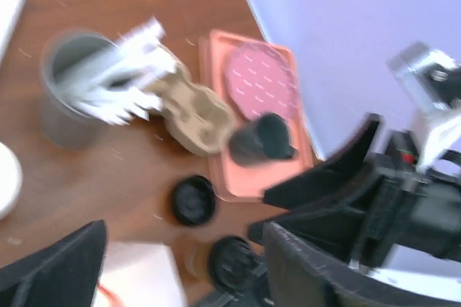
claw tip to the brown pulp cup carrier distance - 45.0 cm
